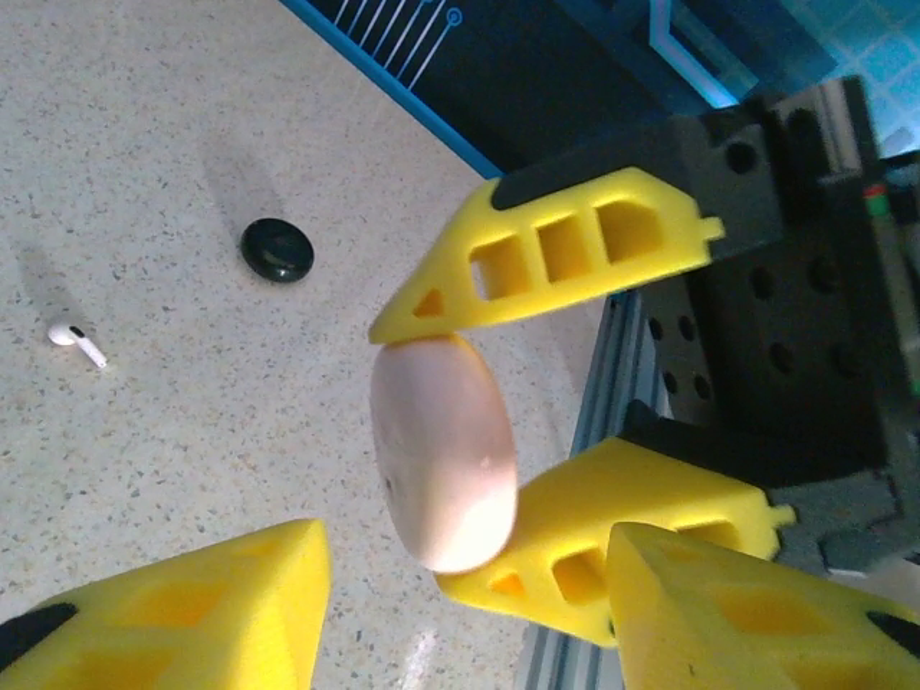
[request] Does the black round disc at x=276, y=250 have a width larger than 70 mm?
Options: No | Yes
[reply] No
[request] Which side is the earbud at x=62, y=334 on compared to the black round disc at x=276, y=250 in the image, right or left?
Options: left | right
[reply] left
